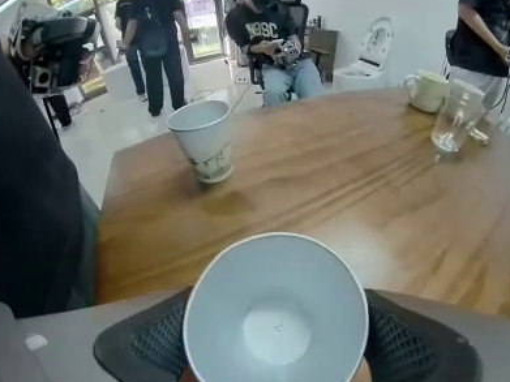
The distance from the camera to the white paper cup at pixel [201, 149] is 20.7 cm.
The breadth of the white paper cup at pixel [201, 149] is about 5.7 cm.
